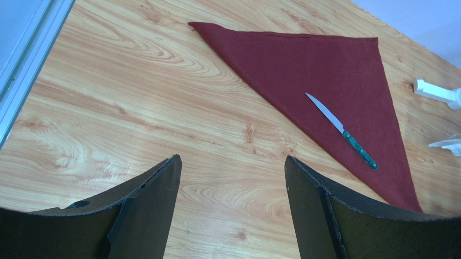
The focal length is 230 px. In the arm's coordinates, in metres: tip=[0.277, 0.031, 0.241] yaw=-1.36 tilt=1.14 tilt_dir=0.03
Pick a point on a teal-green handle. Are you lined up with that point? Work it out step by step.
Teal-green handle: at (346, 134)
Spot straight below the gripper: (179, 175)
Gap right in the picture: about 0.344 m
Gap up in the picture: about 0.092 m
Picture right, in the arm's axes = (cos(yaw), sin(yaw)) = (cos(-1.36), sin(-1.36)) = (0.209, -0.978)
Picture up, in the arm's axes = (-sin(yaw), cos(yaw)) = (0.978, 0.209)
Move = gap right * picture right + gap up * picture up = 0.344 * (0.209, -0.978) + 0.092 * (0.978, 0.209) = (0.162, -0.317) m
Target = tip + move = (0.277, 0.031) + (0.162, -0.317) = (0.439, -0.286) m
Distance to move = sqrt(0.162^2 + (-0.317)^2) = 0.356 m
Lined up (within 0.02 m)? 0.356 >= 0.02, so no
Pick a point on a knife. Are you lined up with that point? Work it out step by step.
Knife: at (332, 118)
Spot straight below the gripper: (179, 175)
Gap right in the picture: about 0.308 m
Gap up in the picture: about 0.124 m
Picture right, in the arm's axes = (cos(yaw), sin(yaw)) = (cos(-1.36), sin(-1.36)) = (0.209, -0.978)
Picture up, in the arm's axes = (-sin(yaw), cos(yaw)) = (0.978, 0.209)
Move = gap right * picture right + gap up * picture up = 0.308 * (0.209, -0.978) + 0.124 * (0.978, 0.209) = (0.186, -0.275) m
Target = tip + move = (0.277, 0.031) + (0.186, -0.275) = (0.463, -0.244) m
Distance to move = sqrt(0.186^2 + (-0.275)^2) = 0.332 m
Lined up (within 0.02 m)? 0.332 >= 0.02, so no
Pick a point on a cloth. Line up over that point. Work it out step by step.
Cloth: at (287, 64)
Spot straight below the gripper: (179, 175)
Gap right in the picture: about 0.199 m
Gap up in the picture: about 0.224 m
Picture right, in the arm's axes = (cos(yaw), sin(yaw)) = (cos(-1.36), sin(-1.36)) = (0.209, -0.978)
Picture up, in the arm's axes = (-sin(yaw), cos(yaw)) = (0.978, 0.209)
Move = gap right * picture right + gap up * picture up = 0.199 * (0.209, -0.978) + 0.224 * (0.978, 0.209) = (0.261, -0.148) m
Target = tip + move = (0.277, 0.031) + (0.261, -0.148) = (0.538, -0.117) m
Distance to move = sqrt(0.261^2 + (-0.148)^2) = 0.300 m
Lined up to begin with (within 0.02 m)? 0.300 >= 0.02, so no
